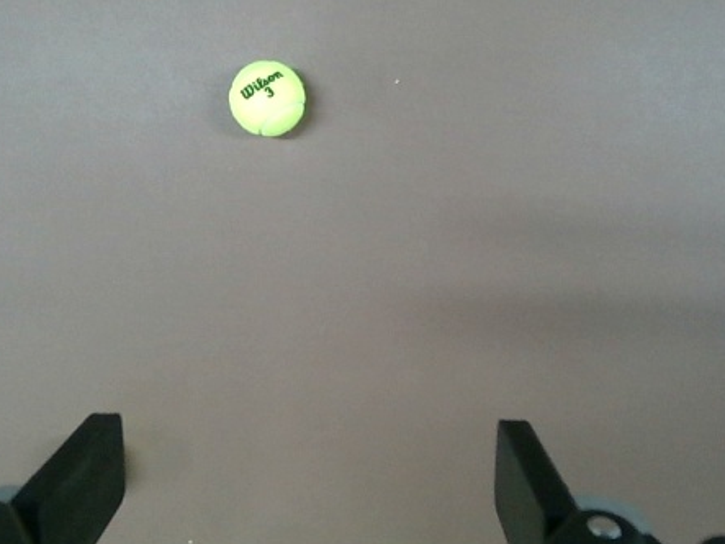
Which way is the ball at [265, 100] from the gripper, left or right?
left
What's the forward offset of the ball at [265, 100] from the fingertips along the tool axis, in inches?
16.1
